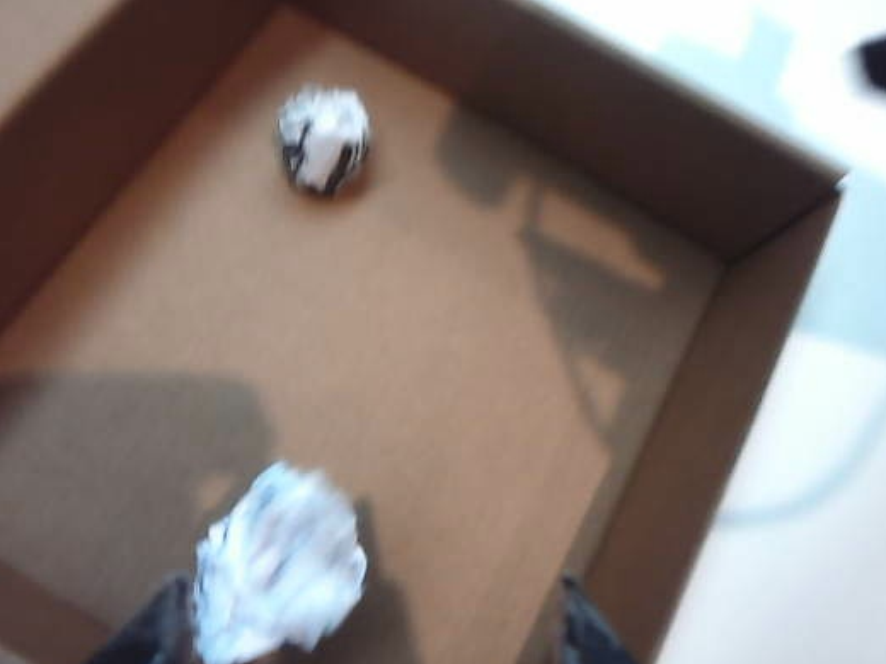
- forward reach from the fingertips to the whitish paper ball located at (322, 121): 6.6 in
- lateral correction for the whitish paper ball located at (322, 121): left
